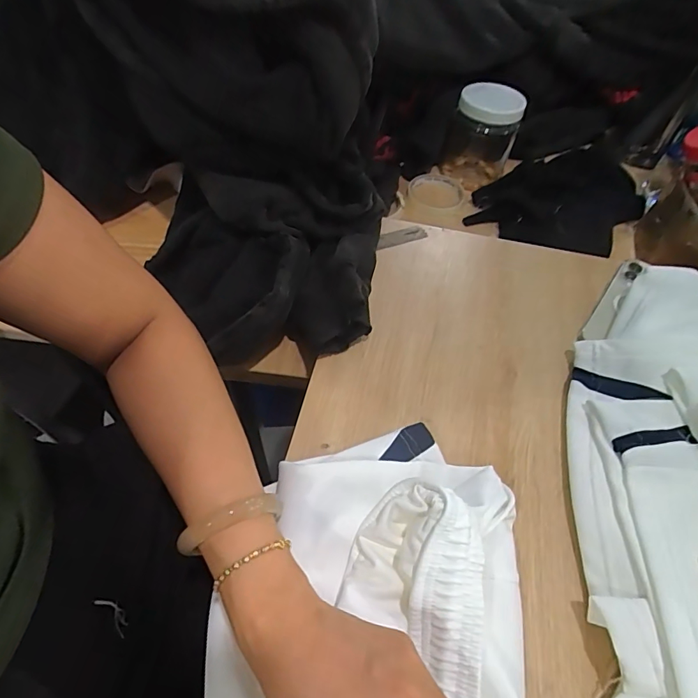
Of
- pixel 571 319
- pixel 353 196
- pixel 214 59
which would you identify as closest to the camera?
pixel 214 59

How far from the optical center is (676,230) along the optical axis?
565mm

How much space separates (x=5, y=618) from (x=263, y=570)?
5.51 inches

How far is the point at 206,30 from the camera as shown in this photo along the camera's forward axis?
1.366ft

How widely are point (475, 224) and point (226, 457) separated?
52.1 cm

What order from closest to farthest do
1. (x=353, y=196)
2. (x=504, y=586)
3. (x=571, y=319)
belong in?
(x=504, y=586)
(x=571, y=319)
(x=353, y=196)

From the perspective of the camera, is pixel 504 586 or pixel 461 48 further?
pixel 461 48

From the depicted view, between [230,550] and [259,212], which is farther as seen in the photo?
[259,212]

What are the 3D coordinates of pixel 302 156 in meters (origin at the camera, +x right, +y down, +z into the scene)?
(-0.051, -0.213, 0.498)

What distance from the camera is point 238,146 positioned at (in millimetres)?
488

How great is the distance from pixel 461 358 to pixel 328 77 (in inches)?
12.52

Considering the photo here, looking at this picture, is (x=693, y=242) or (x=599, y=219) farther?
(x=599, y=219)

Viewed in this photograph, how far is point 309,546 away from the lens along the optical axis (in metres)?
0.321

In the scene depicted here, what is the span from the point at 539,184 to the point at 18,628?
72.2 cm

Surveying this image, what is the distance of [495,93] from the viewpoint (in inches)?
25.65

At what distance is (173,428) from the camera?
0.963ft

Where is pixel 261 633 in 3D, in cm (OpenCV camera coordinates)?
(-4.8, 15.7, 24.8)

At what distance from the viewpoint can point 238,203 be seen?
1.738 feet

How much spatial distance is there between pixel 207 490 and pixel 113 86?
457 mm

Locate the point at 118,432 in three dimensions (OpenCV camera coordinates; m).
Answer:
(-0.202, 0.073, 0.395)

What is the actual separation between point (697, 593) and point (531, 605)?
0.345 feet

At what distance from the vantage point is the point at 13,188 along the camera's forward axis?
0.729 feet

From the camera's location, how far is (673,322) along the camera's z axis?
0.437m
